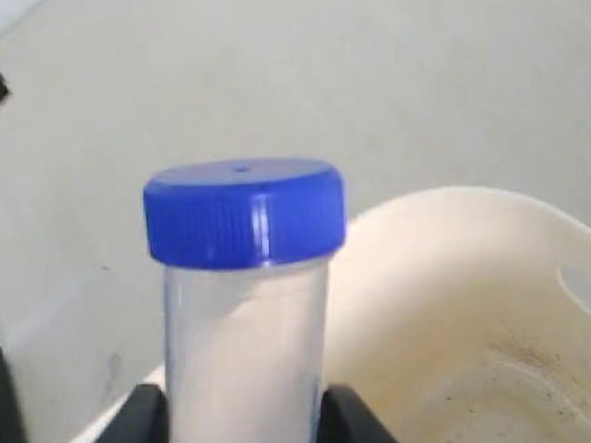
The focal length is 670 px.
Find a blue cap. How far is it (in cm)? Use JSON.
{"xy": [261, 211], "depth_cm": 9.0}
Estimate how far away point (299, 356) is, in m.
0.10
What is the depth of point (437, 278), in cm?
26.2
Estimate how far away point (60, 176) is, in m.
0.56
